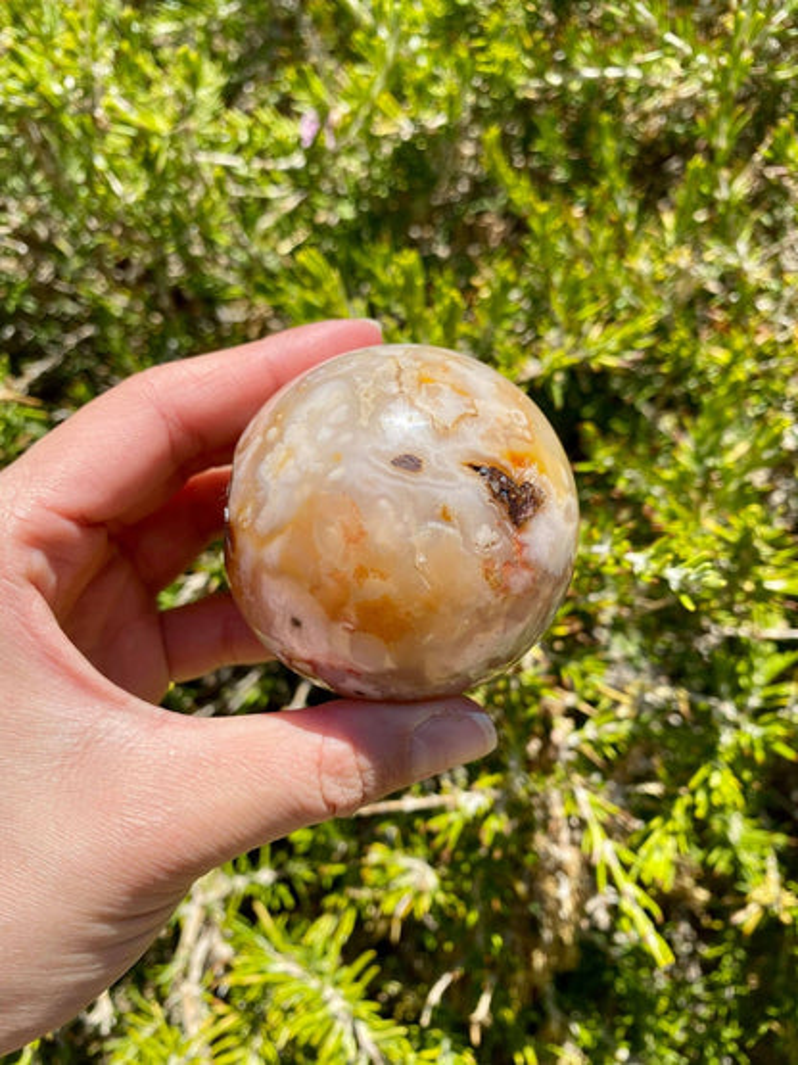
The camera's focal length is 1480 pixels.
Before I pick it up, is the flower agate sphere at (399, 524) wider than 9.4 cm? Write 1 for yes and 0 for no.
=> 0
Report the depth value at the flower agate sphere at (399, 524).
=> 0.256 m
